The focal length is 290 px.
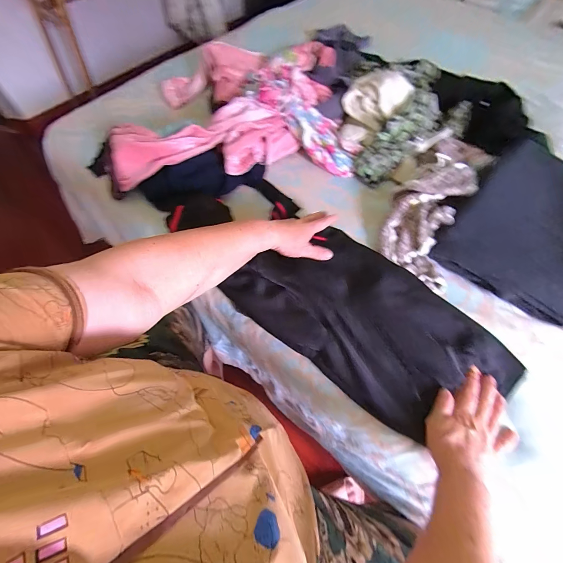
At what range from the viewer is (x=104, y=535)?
0.154 meters

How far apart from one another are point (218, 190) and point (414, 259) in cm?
44.7

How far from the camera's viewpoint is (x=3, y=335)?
0.671 ft

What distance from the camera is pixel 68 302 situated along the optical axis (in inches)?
10.00

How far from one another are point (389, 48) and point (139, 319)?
1595 mm

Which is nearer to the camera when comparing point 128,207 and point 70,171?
point 70,171

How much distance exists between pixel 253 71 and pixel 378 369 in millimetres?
812

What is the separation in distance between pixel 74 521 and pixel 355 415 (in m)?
0.409

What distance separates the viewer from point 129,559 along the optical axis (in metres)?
0.158

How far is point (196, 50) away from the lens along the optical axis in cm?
93.7

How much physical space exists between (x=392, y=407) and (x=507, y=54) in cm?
145.9

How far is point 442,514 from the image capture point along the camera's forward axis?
333 millimetres

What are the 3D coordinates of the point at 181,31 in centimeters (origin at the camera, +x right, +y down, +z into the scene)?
(-63.9, -160.5, 186.5)

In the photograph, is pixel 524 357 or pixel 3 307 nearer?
pixel 3 307

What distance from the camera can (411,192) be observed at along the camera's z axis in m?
0.600

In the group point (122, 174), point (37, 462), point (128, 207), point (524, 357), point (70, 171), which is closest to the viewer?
point (37, 462)

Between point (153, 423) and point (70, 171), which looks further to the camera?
point (70, 171)

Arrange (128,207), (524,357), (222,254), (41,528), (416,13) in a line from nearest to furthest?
(41,528), (222,254), (524,357), (128,207), (416,13)

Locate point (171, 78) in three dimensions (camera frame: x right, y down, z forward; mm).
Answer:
(-350, -644, 922)

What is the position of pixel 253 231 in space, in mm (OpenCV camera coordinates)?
(-44, -78, 456)

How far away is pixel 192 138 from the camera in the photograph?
63.4 centimetres

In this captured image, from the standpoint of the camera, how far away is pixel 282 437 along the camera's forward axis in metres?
0.361

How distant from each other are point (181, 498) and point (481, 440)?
0.420 m
